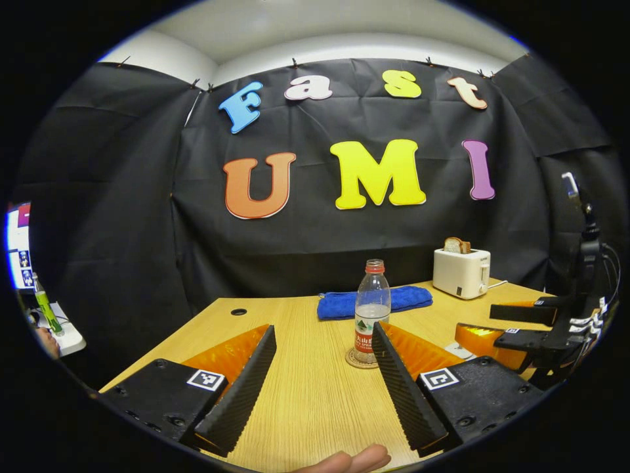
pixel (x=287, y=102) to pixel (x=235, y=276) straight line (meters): 0.84
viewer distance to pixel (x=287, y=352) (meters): 0.36
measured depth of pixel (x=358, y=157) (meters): 0.69
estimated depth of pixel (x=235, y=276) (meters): 0.72
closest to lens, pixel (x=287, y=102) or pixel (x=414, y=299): pixel (x=414, y=299)
